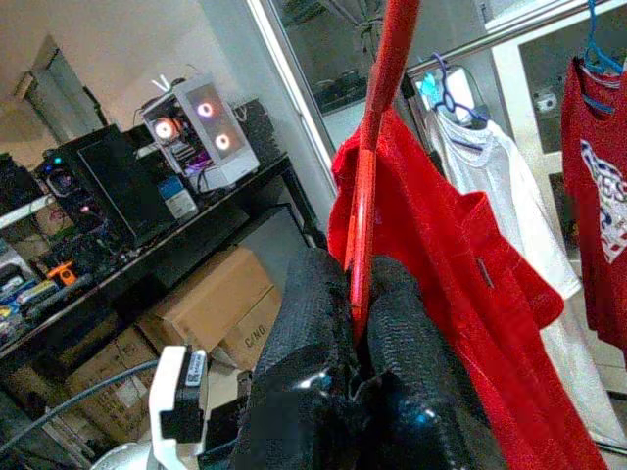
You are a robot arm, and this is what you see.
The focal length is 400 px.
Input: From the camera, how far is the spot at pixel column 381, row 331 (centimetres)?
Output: ~6.6 cm
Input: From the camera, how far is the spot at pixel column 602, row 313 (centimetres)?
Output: ~73.7 cm
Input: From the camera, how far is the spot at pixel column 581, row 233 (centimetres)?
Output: ~71.5 cm
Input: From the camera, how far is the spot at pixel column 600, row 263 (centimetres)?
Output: ~69.2 cm
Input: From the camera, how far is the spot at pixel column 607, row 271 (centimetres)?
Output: ~67.9 cm
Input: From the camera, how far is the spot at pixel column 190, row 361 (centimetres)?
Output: ~24.7 cm
